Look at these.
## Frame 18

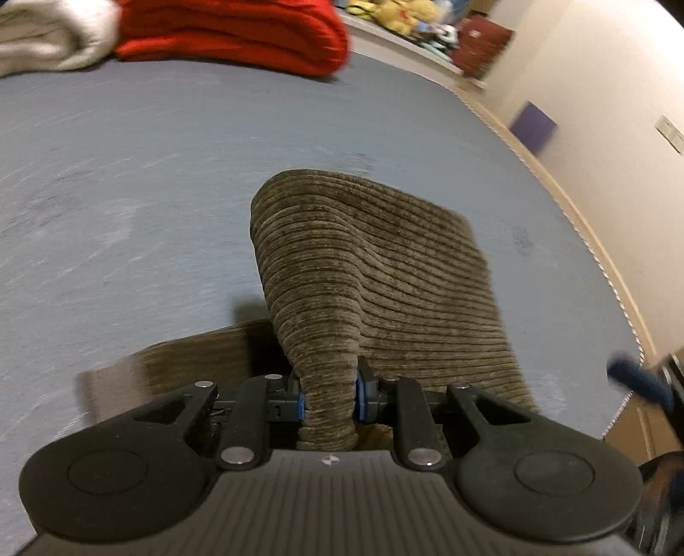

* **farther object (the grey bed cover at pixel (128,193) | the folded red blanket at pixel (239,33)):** The folded red blanket
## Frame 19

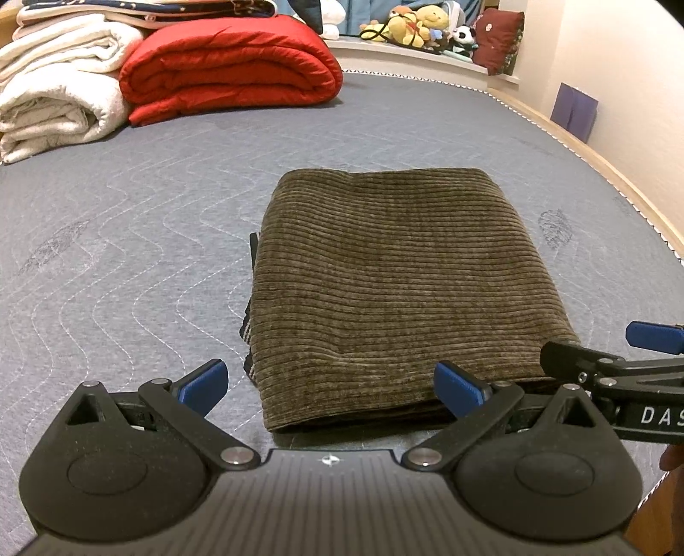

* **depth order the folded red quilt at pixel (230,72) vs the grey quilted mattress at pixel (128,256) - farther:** The folded red quilt
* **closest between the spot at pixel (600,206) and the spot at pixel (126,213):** The spot at pixel (126,213)
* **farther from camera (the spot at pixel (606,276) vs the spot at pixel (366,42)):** The spot at pixel (366,42)
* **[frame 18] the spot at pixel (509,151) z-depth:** 106.3 cm
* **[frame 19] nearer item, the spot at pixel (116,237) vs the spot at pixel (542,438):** The spot at pixel (542,438)
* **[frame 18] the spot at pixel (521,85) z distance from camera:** 130.3 cm
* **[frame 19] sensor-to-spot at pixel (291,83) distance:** 70.3 cm
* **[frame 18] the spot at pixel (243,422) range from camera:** 7.5 cm
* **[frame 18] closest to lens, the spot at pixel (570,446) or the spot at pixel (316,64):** The spot at pixel (570,446)
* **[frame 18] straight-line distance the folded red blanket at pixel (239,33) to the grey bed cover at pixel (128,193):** 56.4 cm
